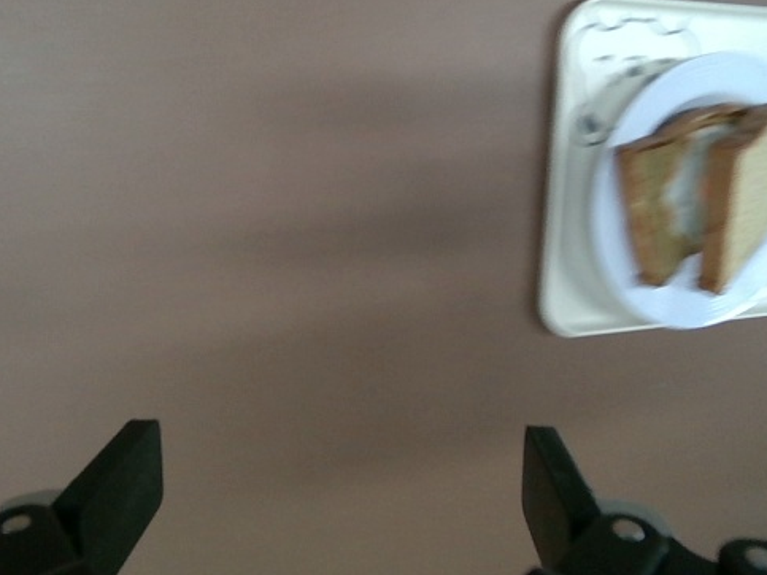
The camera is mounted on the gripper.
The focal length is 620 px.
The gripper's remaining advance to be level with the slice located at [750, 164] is 0.255 m.
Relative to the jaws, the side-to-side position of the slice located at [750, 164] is 0.257 m right.
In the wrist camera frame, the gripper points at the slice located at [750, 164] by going up.
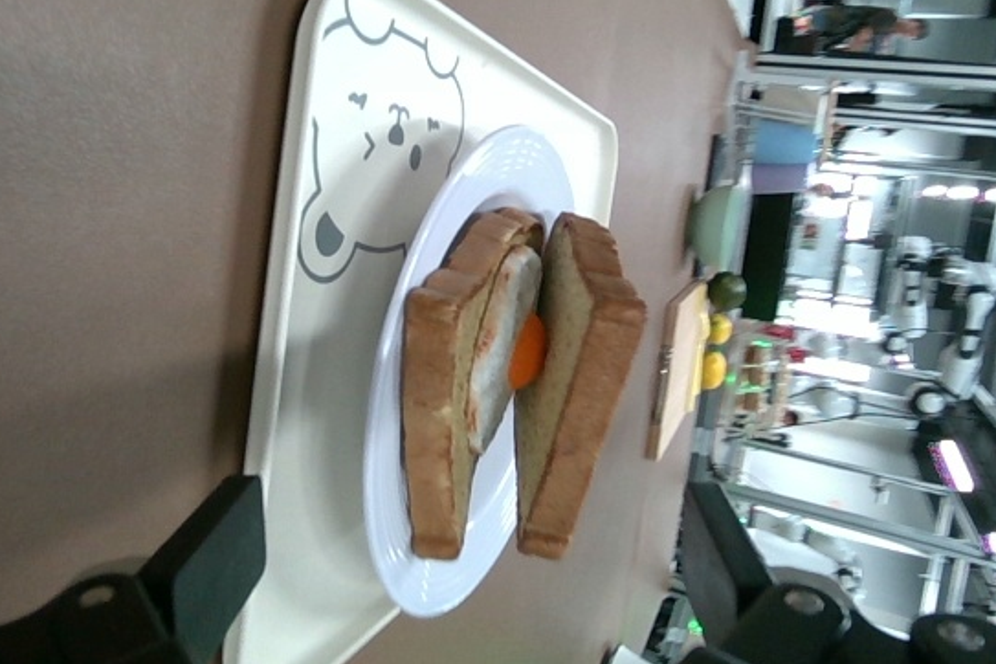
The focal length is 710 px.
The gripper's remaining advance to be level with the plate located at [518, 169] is 0.165 m.
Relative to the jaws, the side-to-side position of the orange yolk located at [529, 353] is 0.013 m right.
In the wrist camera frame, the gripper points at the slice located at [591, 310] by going up.
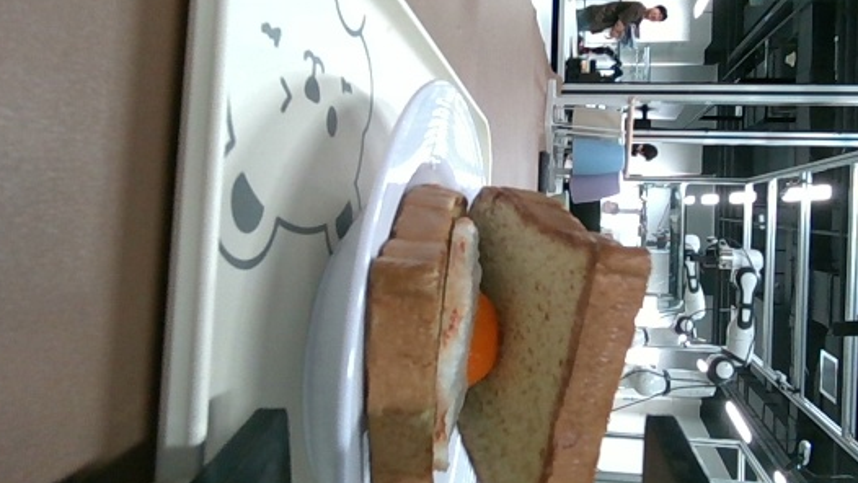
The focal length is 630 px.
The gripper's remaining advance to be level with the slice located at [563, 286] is 0.036 m.
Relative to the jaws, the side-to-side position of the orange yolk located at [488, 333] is 0.004 m right.
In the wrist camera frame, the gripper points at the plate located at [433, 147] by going up.
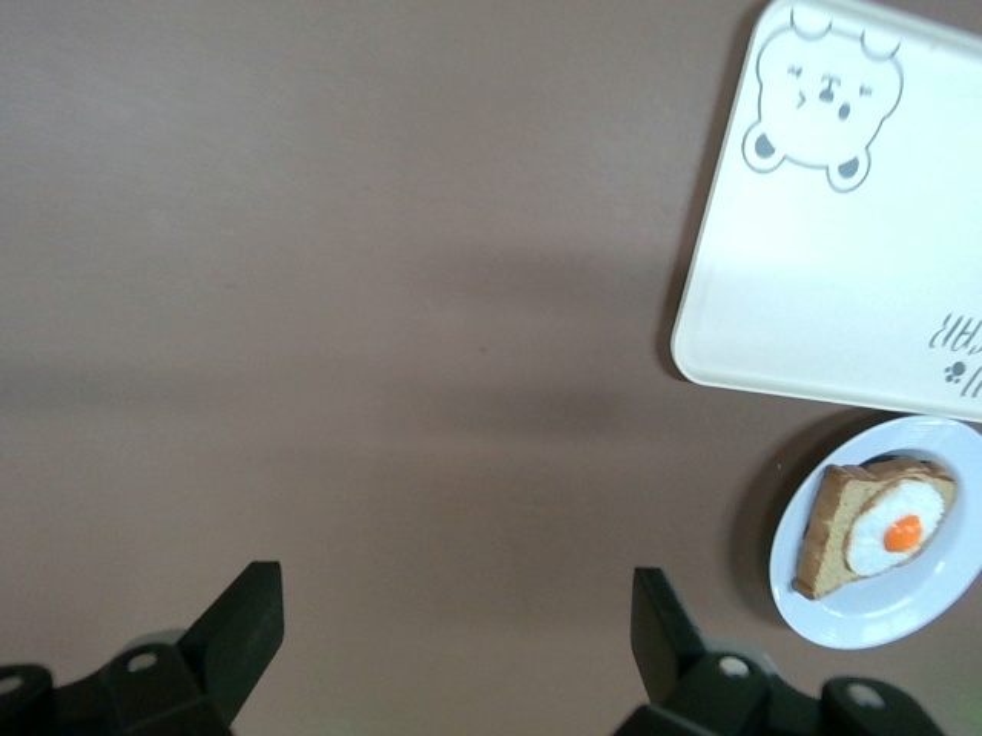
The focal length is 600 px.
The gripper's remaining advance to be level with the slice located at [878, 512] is 0.293 m.
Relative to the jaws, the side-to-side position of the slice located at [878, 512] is 0.310 m right.
